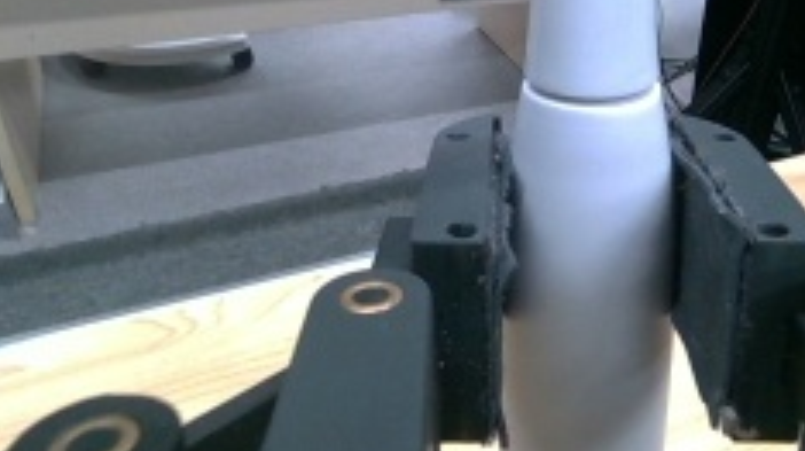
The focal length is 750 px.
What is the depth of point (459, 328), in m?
0.077
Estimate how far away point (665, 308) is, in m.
0.096
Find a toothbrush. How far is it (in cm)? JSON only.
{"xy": [589, 173], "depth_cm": 9.0}
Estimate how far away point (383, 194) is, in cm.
144.5
